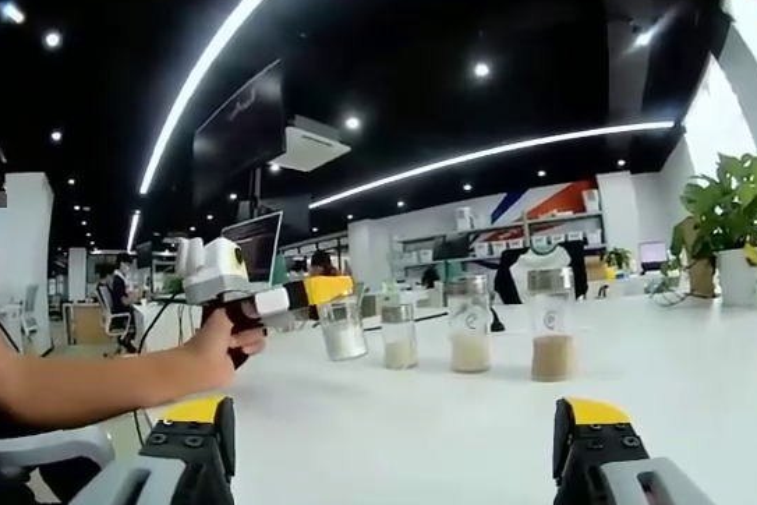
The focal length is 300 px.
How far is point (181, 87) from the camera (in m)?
1.57
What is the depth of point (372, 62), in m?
2.36
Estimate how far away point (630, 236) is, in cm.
358.0
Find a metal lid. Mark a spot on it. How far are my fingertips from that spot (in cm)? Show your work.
Where the fingertips would meet: at (419, 390), depth ≈ 12.8 cm
Metal lid: at (467, 285), depth ≈ 34.7 cm
Forward = object depth - fingertip depth = 34.7 - 12.8 = 21.9 cm
Right of the fingertips ≈ 7.6 cm
Down from the fingertips ≈ -3.8 cm
Distance = √(forward² + right² + down²) = √(21.9² + 7.6² + (-3.8)²) = 23.5 cm
